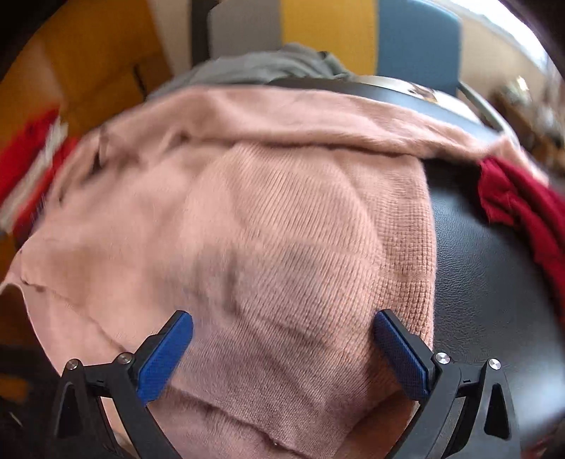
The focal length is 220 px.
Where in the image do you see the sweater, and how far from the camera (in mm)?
(247, 219), 149 mm

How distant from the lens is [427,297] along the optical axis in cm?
10.0

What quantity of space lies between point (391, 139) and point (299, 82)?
264 mm

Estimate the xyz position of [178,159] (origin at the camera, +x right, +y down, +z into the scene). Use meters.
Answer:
(-0.116, -0.099, 0.211)

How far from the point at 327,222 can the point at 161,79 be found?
1580mm

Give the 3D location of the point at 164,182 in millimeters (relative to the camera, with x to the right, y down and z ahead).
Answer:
(-118, -66, 191)

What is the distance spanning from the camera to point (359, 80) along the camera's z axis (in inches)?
21.40

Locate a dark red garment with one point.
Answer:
[522,208]

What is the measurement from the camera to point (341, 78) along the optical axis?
0.597m

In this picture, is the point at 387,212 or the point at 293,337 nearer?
the point at 293,337

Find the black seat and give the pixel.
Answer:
(476, 268)

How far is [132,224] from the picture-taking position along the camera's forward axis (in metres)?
0.169

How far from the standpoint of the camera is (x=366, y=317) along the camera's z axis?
10.6 cm

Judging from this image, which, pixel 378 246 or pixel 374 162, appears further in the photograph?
pixel 374 162

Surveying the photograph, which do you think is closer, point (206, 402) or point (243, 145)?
point (206, 402)

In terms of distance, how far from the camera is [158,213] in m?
0.172

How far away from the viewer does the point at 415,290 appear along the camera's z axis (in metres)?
0.106

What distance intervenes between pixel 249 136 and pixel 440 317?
223mm

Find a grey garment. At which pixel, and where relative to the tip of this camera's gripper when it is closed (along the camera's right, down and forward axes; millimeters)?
(268, 67), offset (-44, -627, 401)

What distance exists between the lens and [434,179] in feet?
0.541

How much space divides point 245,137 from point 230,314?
16.9 cm
